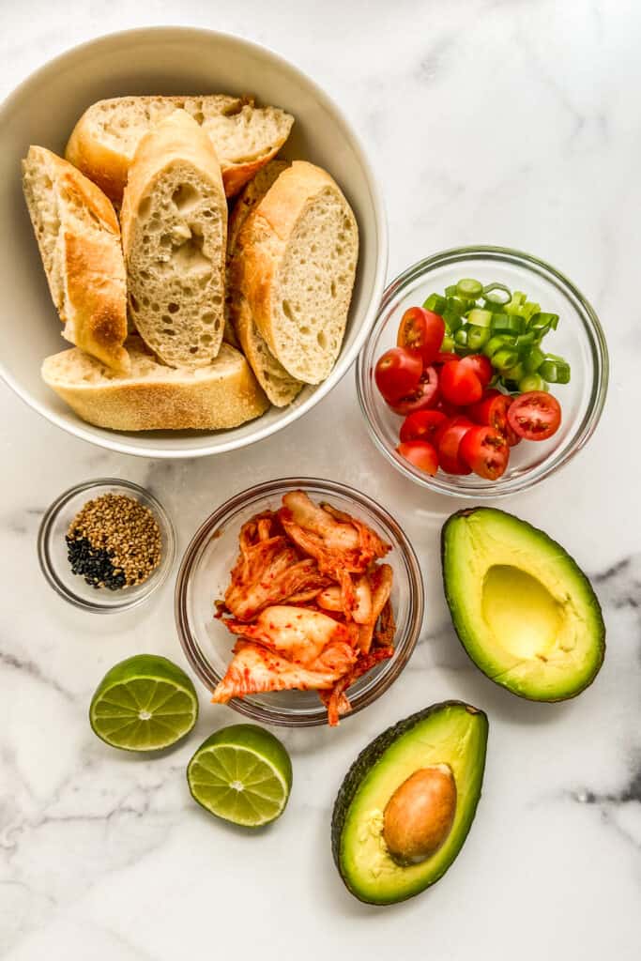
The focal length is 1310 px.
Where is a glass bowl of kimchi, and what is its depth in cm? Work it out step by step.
Position in the image: (297, 602)
Edge pixels: (221, 701), (374, 503)
Apparent size = √((374 - 221)² + (701 - 503)²) = 250 px
Physical size ≈ 12.1 cm
Depth = focal length × physical size / apparent size = 1310 × 12.1 / 250 = 63.4 cm
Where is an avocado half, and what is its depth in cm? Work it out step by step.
Position in the image: (382, 782)
Edge pixels: (353, 892), (461, 703)
Apparent size = √((461 - 353)² + (892 - 703)²) = 218 px
Physical size ≈ 10.4 cm
Depth = focal length × physical size / apparent size = 1310 × 10.4 / 218 = 62.5 cm
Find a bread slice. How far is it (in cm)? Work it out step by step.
Position in the image: (175, 243)
Edge pixels: (172, 114), (179, 366)
Apparent size = √((179 - 172)² + (366 - 114)²) = 252 px
Physical size ≈ 10.6 cm
Depth = focal length × physical size / apparent size = 1310 × 10.6 / 252 = 55.1 cm
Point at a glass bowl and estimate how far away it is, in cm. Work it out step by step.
Position in the image: (558, 342)
Edge pixels: (397, 278), (586, 441)
Apparent size = √((586 - 397)² + (441 - 278)²) = 250 px
Physical size ≈ 12.5 cm
Depth = focal length × physical size / apparent size = 1310 × 12.5 / 250 = 65.5 cm
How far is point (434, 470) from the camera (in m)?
0.630
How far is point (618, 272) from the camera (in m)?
0.667
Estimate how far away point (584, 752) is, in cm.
67.0
